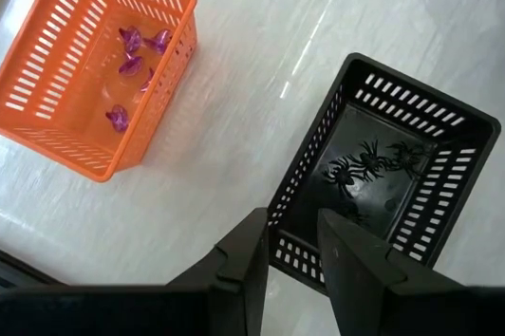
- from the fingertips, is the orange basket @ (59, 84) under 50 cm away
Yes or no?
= Yes
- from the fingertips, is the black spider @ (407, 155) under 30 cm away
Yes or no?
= Yes
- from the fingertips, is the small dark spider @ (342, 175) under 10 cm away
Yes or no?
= No
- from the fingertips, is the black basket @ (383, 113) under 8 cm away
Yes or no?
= No
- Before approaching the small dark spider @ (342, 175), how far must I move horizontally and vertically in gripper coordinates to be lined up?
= Right: 5.3 cm; down: 3.7 cm
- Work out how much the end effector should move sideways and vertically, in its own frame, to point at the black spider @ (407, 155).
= Right: 10.7 cm; down: 2.1 cm
